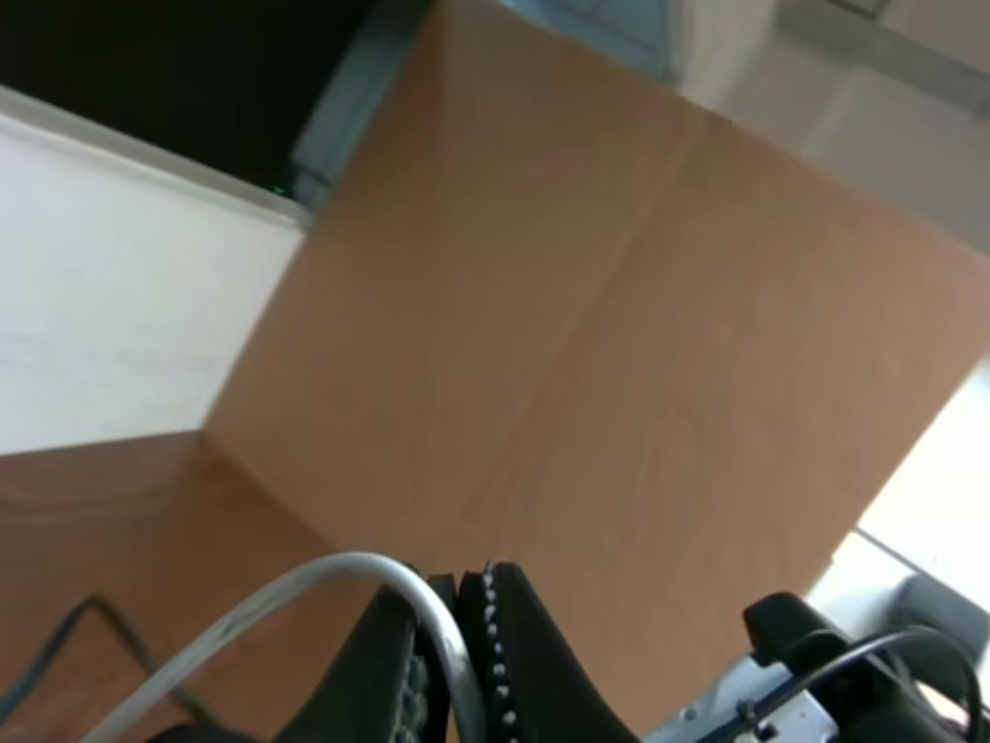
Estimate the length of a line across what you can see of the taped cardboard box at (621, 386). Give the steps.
True size ≈ 79.9 cm
Opposite edges: (321, 219), (855, 517)
Size in pixels = √((855 − 321)² + (517 − 219)²) = 612 px
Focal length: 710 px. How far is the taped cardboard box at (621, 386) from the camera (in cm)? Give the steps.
Distance from the camera = focal length × true size / size in pixels = 710 × 79.9 / 612 = 92.7 cm
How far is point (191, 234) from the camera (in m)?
0.850
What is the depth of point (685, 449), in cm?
88.5
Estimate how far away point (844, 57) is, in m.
3.156
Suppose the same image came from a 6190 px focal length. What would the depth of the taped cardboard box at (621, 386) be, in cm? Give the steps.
Distance from the camera = focal length × true size / size in pixels = 6190 × 79.9 / 612 = 808.1 cm
